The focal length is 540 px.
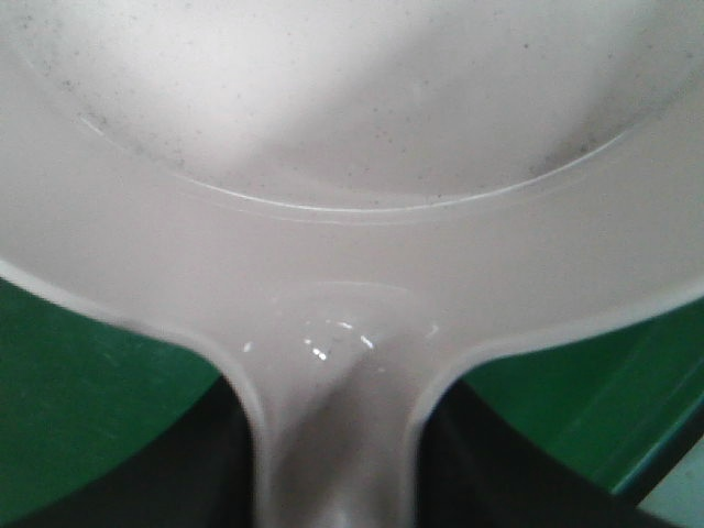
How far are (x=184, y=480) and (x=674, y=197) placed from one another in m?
0.097

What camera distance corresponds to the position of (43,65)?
4.79 inches

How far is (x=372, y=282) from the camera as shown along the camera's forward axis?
11.4 cm

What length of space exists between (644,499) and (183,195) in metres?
0.183

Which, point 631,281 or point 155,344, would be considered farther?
point 155,344

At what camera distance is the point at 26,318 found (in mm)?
193

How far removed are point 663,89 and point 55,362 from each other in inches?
8.29

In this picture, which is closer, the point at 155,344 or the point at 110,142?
the point at 110,142

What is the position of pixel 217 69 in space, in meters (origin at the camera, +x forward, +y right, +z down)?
(0.134, -0.029, -0.042)

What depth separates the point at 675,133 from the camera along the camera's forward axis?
11.4 cm

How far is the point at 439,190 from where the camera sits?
14.1 centimetres

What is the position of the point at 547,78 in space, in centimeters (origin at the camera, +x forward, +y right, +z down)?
(12.1, 4.7, -3.6)

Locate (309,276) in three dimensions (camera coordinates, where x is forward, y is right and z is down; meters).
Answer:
(0.120, -0.006, 0.008)

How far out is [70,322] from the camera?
192 millimetres

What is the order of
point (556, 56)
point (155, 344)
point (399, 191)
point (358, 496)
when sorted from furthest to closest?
point (155, 344) → point (399, 191) → point (556, 56) → point (358, 496)

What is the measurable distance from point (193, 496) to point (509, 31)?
0.387 ft

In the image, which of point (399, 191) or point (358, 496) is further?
point (399, 191)

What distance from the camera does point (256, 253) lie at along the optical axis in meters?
0.125

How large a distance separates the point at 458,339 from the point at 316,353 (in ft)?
0.086

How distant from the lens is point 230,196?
145mm

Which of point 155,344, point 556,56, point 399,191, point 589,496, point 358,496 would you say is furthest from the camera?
point 155,344

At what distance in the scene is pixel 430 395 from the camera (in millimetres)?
87

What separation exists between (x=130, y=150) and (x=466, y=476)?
0.115m
